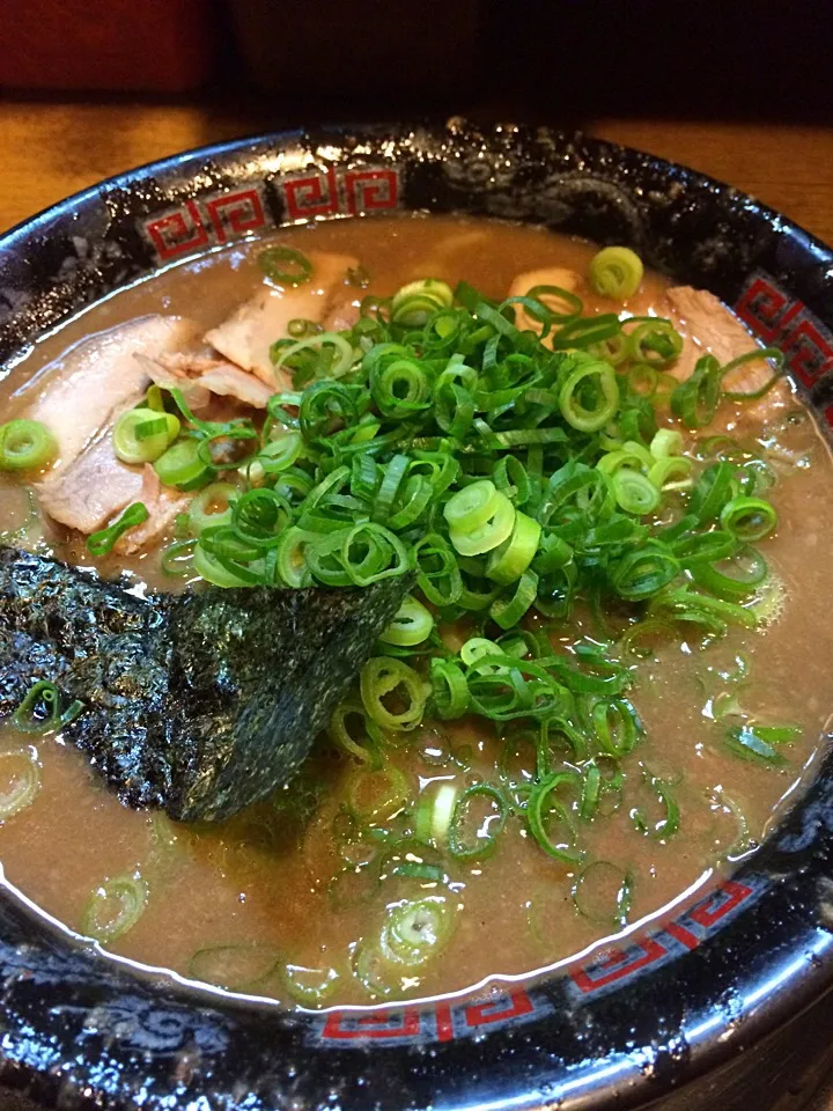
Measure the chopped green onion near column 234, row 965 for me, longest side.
approx. 1.7 cm
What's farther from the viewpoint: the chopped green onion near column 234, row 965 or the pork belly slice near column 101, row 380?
the pork belly slice
